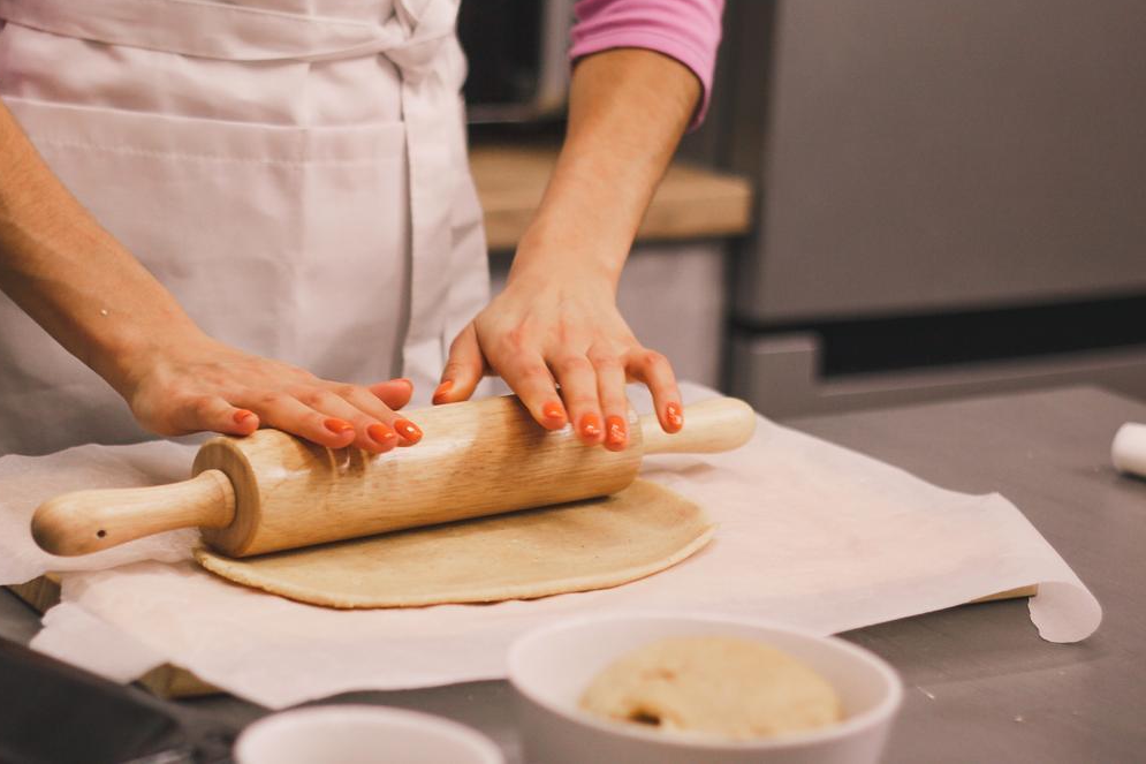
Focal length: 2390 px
Of the rolled out dough at 487,556 and the ball of dough in bowl at 715,689, nearest the camera position is the ball of dough in bowl.
The white ceramic bowl at 615,741 lies at roughly 1.0 metres from the camera.
Between the point at 560,461 and the point at 621,165, the more distant from the lens is the point at 621,165.
The point at 745,587 is at a depth of 1.3 metres.
In camera coordinates, the point at 329,63 has a depth of 1.7 metres.
